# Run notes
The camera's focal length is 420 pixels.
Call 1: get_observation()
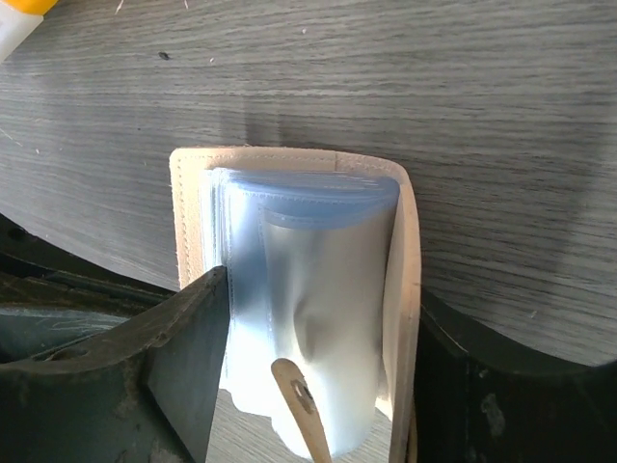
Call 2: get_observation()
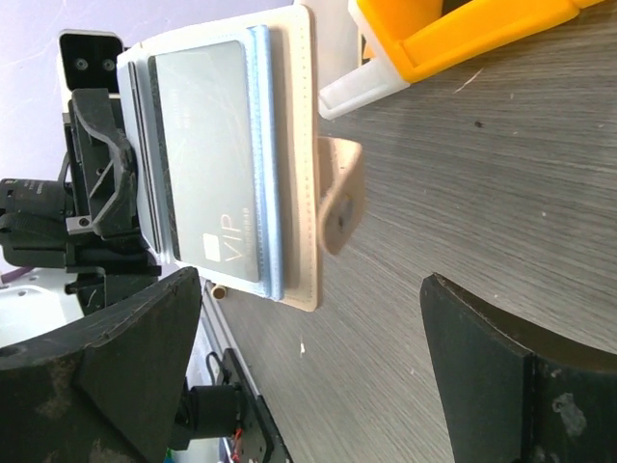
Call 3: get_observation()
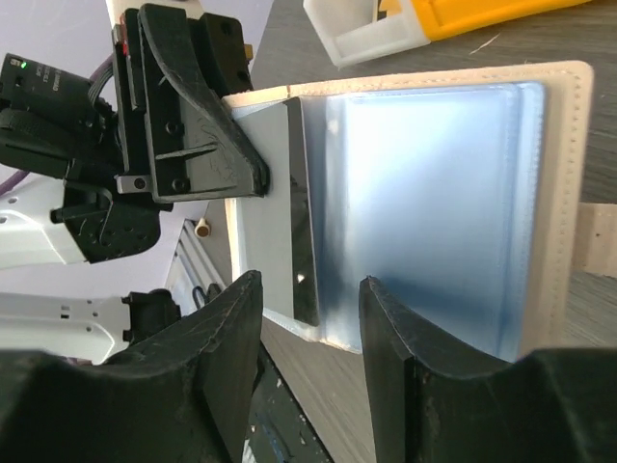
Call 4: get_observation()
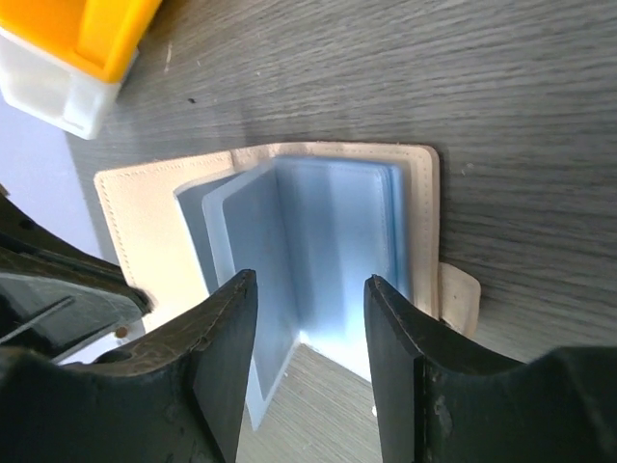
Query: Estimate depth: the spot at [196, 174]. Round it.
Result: The spot at [196, 174] sits about 17 cm away.
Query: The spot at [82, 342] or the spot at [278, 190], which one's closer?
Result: The spot at [278, 190] is closest.
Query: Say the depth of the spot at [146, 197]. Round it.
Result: Close to 18 cm.
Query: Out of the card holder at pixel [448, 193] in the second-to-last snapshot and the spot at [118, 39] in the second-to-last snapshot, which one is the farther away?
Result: The spot at [118, 39] in the second-to-last snapshot, it's more distant.
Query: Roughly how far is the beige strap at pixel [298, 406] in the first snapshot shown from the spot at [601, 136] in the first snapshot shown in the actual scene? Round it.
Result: I get 11 cm.
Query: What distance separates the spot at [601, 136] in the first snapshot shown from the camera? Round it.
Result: 10 cm or so.
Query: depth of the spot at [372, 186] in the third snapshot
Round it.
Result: Approximately 14 cm.
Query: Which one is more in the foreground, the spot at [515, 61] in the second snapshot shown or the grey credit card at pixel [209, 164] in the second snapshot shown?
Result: The grey credit card at pixel [209, 164] in the second snapshot shown, by the look of it.
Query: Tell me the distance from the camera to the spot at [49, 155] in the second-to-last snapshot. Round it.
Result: Around 28 cm.
